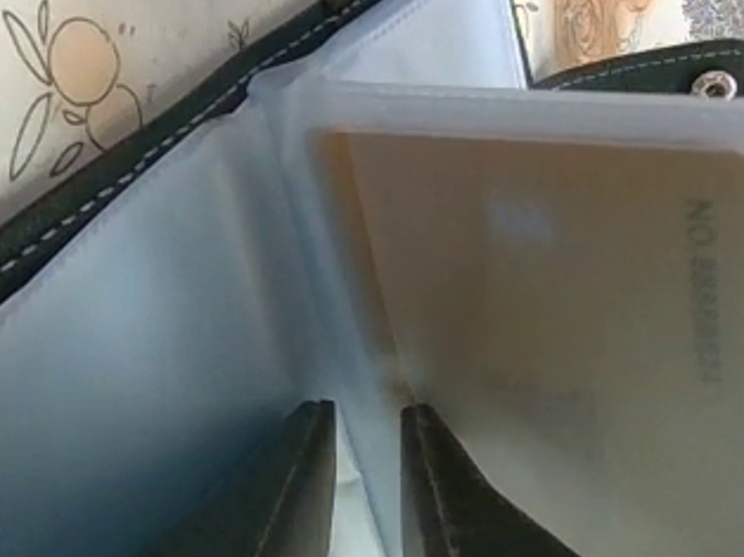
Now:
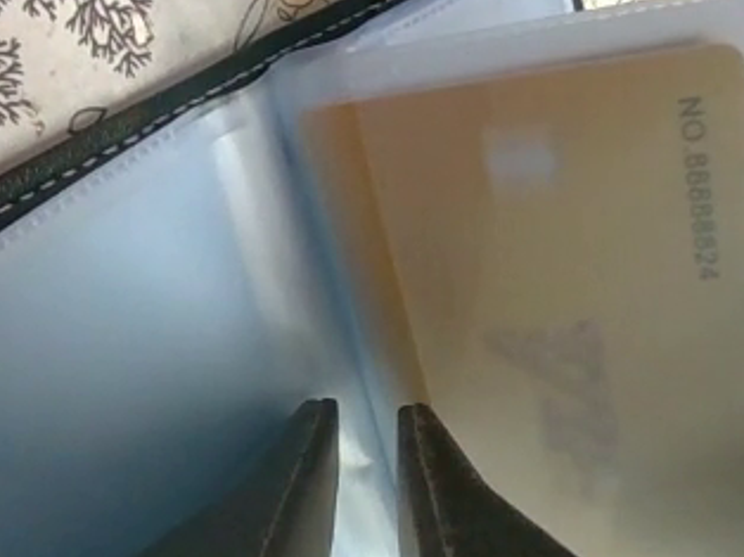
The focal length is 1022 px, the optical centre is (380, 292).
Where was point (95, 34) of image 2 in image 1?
out of view
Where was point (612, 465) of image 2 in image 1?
out of view
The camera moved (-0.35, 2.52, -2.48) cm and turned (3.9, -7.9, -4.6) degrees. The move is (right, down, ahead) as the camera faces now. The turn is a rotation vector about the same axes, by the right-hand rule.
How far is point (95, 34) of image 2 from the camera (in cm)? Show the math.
In image 1: out of view, so can't triangulate
Depth ≈ 12.0 cm
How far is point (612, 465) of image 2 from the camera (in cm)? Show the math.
In image 1: out of view, so can't triangulate
Depth ≈ 14.8 cm
